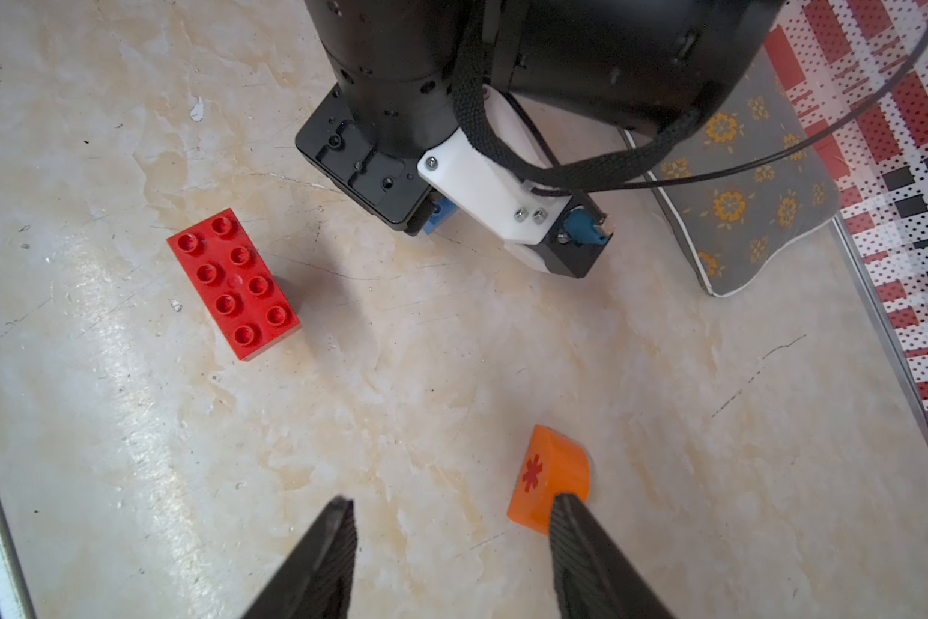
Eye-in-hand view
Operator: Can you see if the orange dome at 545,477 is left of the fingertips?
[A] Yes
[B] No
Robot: B
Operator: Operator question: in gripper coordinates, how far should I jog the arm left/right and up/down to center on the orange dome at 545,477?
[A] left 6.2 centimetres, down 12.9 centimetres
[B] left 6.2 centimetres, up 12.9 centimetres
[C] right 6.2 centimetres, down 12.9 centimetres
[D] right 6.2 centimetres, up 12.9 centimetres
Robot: C
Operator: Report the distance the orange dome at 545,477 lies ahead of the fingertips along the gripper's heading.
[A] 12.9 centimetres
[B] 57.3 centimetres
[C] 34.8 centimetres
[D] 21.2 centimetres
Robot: A
